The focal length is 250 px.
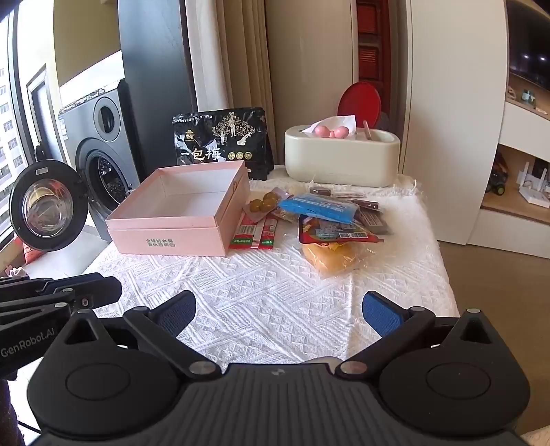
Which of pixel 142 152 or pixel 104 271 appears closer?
pixel 104 271

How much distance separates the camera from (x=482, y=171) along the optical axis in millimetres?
826

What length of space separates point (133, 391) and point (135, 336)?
3.4cm

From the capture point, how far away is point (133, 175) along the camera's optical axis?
886 millimetres

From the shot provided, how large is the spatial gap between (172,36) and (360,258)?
715mm

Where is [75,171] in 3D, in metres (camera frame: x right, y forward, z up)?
(-1.029, 0.980, 0.309)

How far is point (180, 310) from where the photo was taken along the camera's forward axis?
110 mm

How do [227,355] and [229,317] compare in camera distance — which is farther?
[229,317]

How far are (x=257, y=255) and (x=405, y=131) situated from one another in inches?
34.60

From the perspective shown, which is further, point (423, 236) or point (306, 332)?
point (423, 236)

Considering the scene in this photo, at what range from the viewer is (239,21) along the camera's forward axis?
52.4 centimetres

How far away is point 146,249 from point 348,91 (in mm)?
746

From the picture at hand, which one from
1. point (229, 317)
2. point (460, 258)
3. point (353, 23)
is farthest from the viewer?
point (460, 258)

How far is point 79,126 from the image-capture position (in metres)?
0.823

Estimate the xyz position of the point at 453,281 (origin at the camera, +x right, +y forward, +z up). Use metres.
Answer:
(0.764, 0.912, -0.215)

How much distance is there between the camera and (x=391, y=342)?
0.065 meters

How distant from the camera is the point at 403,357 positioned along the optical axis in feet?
0.186

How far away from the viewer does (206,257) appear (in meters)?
0.358

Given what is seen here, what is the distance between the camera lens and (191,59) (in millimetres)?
518

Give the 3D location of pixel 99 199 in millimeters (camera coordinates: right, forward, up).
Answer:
(-931, 1101, 174)

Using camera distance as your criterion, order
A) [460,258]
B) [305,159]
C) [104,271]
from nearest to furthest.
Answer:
[104,271]
[305,159]
[460,258]

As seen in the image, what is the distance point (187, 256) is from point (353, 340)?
0.255 metres

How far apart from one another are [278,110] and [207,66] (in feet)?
1.276
